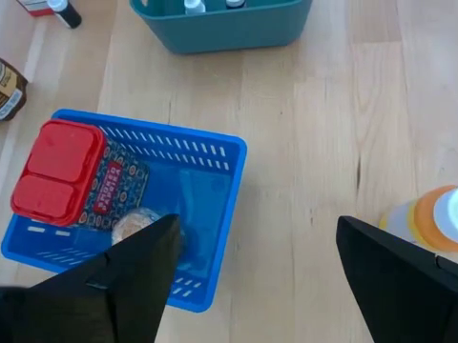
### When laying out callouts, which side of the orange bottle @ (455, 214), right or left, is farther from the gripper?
right

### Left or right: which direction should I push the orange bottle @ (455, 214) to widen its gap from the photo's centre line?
right

